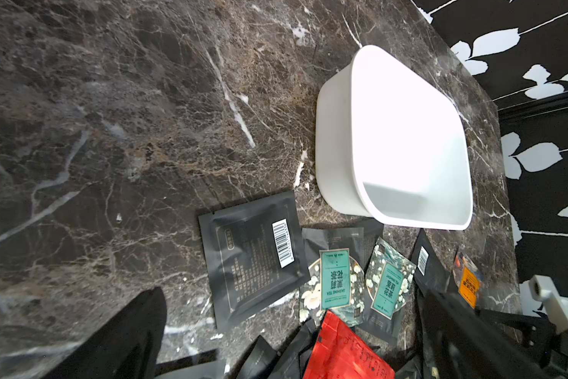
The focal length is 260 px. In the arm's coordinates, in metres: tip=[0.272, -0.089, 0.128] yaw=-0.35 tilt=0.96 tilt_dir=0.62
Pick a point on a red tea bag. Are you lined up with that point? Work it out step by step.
Red tea bag: pixel (346, 368)
Going straight down, the gripper lands at: (199, 271)
Error right in the image ≈ 0.124 m
Error up in the image ≈ -0.081 m
Image right, in the arm's axes = (cos(yaw), sin(yaw)) = (cos(-0.35), sin(-0.35)) = (0.939, -0.343)
Image up, in the arm's axes = (-sin(yaw), cos(yaw)) = (0.343, 0.939)
Move = error right × image right + error up × image up = 0.124 × (0.939, -0.343) + (-0.081) × (0.343, 0.939) = (0.089, -0.119) m
New position = tip + move = (0.272, -0.089) + (0.089, -0.119) = (0.361, -0.208) m
Distance to move = √(0.089² + (-0.119)²) = 0.149 m
Lined up (within 0.02 m)? 0.149 ≥ 0.02, so no
